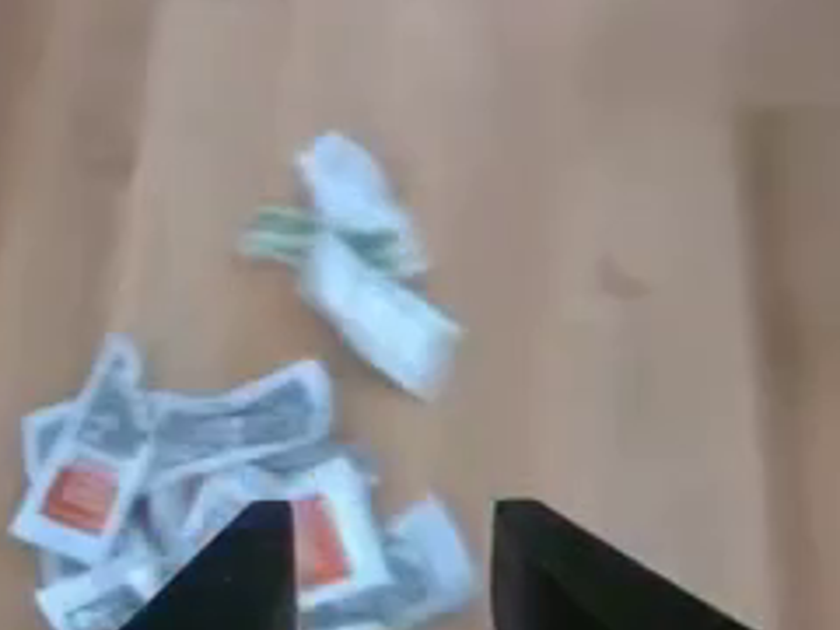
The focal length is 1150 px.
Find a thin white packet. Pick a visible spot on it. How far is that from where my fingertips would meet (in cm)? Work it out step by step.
Where the fingertips would meet: pixel (419, 564), depth ~ 10.9 cm
Thin white packet: pixel (71, 519), depth ~ 30.7 cm
Forward = object depth - fingertip depth = 30.7 - 10.9 = 19.8 cm
Right of the fingertips ~ -7.4 cm
Down from the fingertips ~ 2.2 cm
Straight-line distance = sqrt(forward**2 + right**2 + down**2) = sqrt(19.8**2 + (-7.4)**2 + 2.2**2) = 21.3 cm
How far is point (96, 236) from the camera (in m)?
0.350
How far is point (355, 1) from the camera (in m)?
0.356
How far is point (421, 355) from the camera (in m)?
0.298
